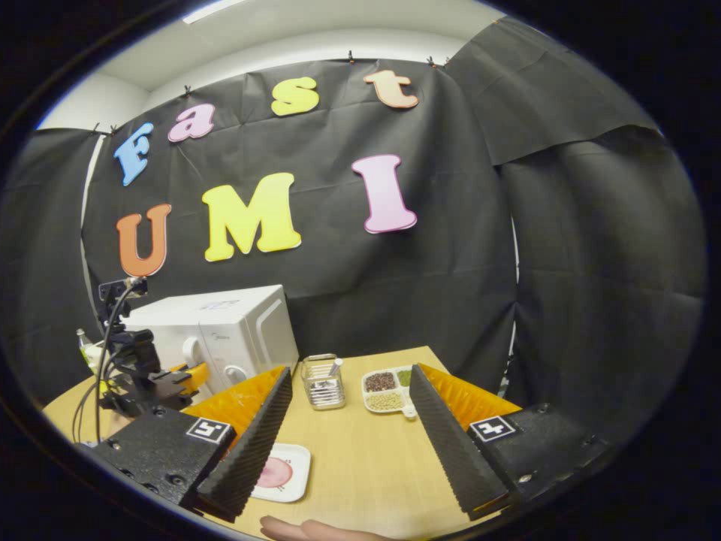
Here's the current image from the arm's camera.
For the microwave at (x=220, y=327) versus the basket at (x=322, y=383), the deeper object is the basket.
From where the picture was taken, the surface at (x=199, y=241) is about twenty-eight inches away.
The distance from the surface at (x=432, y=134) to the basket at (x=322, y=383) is thirty-six inches.
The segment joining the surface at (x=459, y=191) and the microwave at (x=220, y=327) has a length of thirty-one inches.
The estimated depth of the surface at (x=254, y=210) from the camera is twenty-nine inches.
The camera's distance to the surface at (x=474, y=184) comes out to twenty-eight inches.
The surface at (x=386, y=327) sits thirty inches from the camera.
